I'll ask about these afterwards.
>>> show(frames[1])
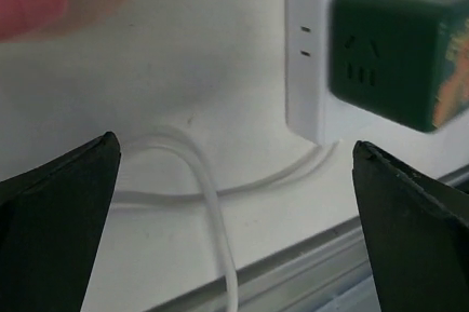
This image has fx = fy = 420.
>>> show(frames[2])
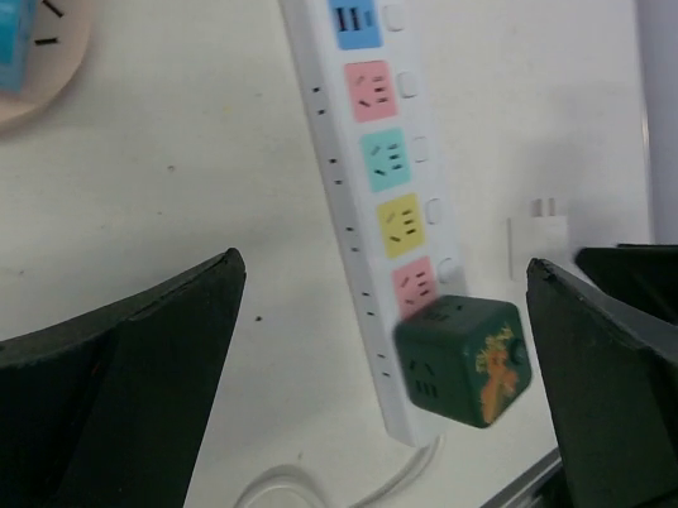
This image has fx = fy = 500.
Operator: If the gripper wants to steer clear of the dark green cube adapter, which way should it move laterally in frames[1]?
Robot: left
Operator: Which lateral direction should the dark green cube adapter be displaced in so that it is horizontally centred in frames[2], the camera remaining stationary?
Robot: left
